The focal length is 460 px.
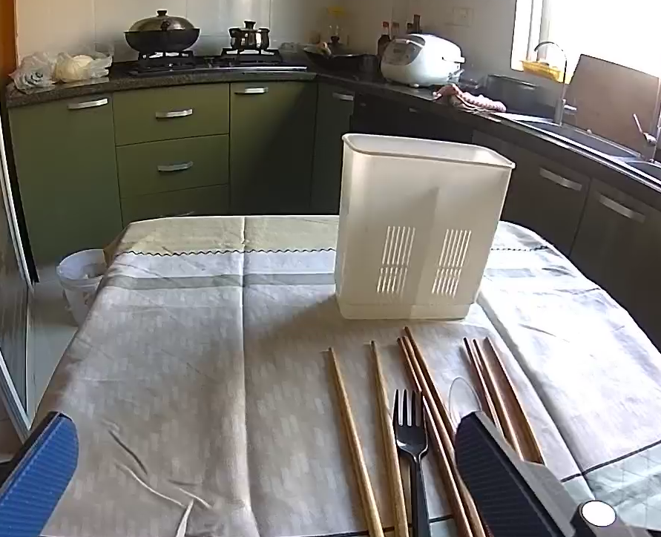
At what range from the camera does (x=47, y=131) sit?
1.372 metres

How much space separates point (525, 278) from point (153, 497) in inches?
18.44

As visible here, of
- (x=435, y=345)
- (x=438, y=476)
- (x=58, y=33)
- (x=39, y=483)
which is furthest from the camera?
(x=58, y=33)

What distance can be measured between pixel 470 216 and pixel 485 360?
12.4 centimetres

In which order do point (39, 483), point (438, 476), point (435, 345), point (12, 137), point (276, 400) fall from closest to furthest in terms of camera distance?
point (39, 483) → point (438, 476) → point (276, 400) → point (435, 345) → point (12, 137)

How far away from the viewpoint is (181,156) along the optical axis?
5.606 feet

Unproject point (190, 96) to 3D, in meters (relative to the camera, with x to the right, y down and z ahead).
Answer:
(-0.521, -0.669, 1.612)

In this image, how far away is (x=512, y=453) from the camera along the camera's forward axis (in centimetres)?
9.1

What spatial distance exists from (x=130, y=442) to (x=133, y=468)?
2.2cm

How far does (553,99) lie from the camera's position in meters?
1.484

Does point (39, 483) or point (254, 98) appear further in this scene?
point (254, 98)

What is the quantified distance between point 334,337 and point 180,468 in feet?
0.589

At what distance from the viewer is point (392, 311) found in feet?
1.365

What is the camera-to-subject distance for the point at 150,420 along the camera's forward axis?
0.284m

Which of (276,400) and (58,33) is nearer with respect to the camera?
(276,400)

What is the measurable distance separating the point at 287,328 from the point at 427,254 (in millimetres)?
137

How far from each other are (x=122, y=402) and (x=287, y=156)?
5.805ft

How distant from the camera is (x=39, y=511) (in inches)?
2.93

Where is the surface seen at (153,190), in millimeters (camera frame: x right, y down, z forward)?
(-702, -321, 1715)

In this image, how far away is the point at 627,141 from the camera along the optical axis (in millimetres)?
1207

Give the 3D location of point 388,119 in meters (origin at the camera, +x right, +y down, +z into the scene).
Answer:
(0.209, -0.515, 1.519)

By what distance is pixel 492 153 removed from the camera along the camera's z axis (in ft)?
1.293

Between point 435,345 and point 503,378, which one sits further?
point 435,345
